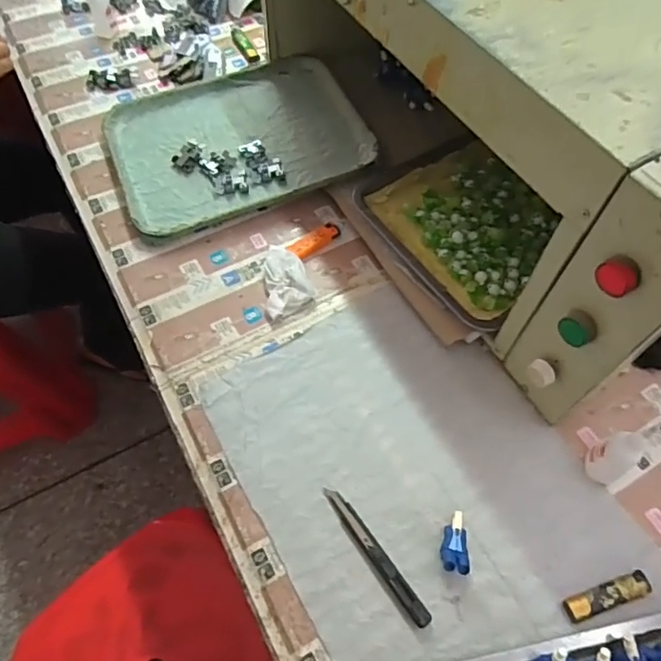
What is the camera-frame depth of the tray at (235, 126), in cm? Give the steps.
Edges: (117, 180), (354, 109)
Real size across the view ≈ 34.9 cm
Apparent size = √((354 − 117)² + (180 − 109)²) = 247 px
Focal length ≈ 530 px
Depth = focal length × real size ÷ apparent size = 530 × 34.9 ÷ 247 = 74.9 cm
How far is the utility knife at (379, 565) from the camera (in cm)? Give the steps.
Edges: (327, 488), (427, 625)
Real size across the view ≈ 15.8 cm
Apparent size = √((427 − 327)² + (625 − 488)²) = 170 px
Depth = focal length × real size ÷ apparent size = 530 × 15.8 ÷ 170 = 49.3 cm
